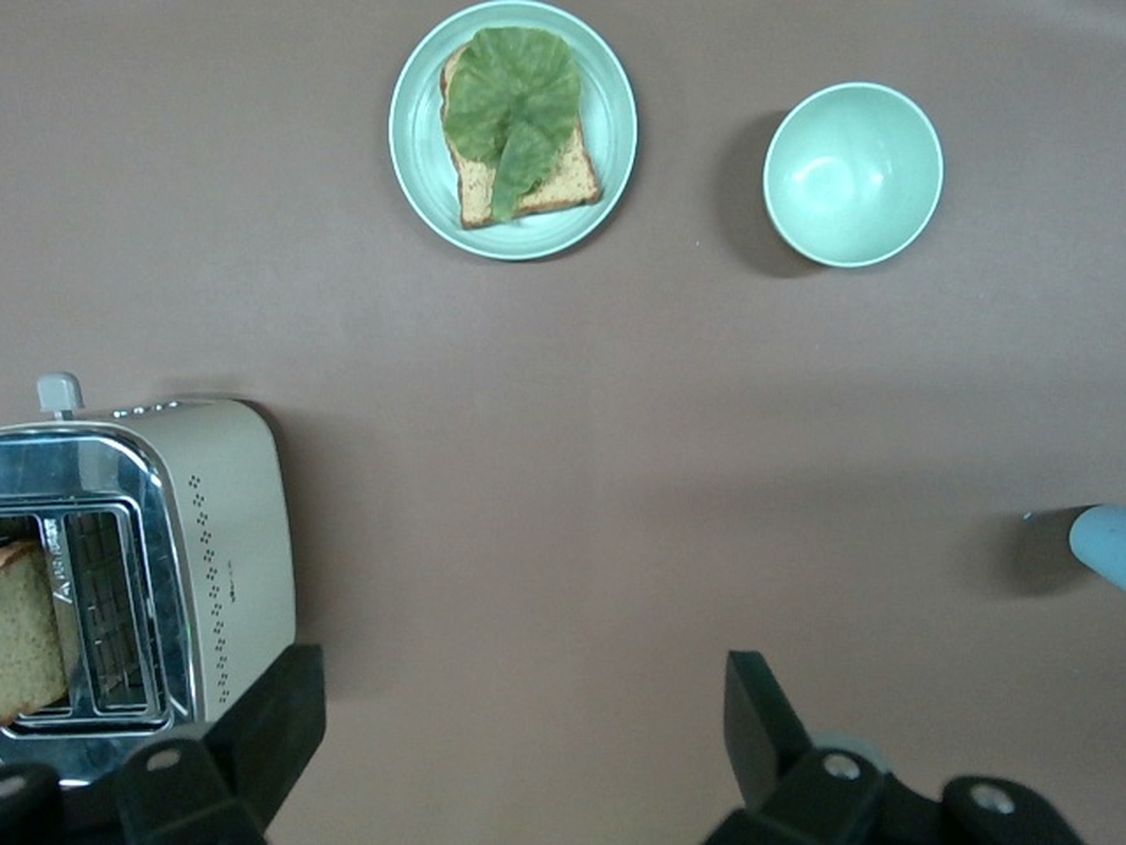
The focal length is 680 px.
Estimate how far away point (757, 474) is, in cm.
60.3
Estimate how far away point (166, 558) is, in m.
0.441
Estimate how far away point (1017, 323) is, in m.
0.579
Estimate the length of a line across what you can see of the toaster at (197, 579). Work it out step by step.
True size ≈ 18.3 cm
Edges: (50, 579), (292, 579)
Size in pixels = 292 - 50 = 242 px
